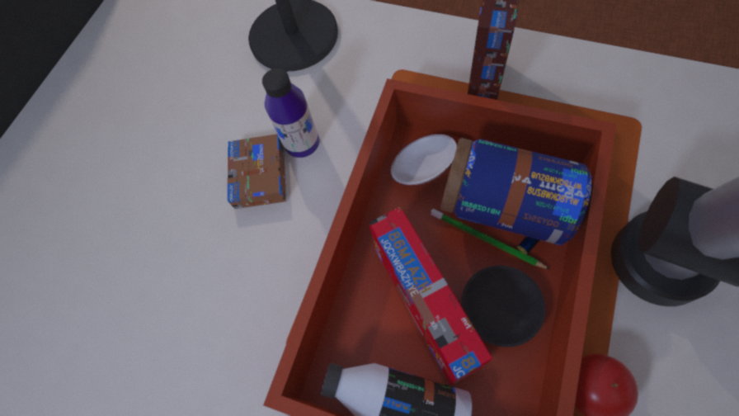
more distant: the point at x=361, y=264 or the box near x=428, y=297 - The point at x=361, y=264
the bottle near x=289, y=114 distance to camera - 53.6 centimetres
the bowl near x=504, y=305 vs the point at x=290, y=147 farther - The point at x=290, y=147
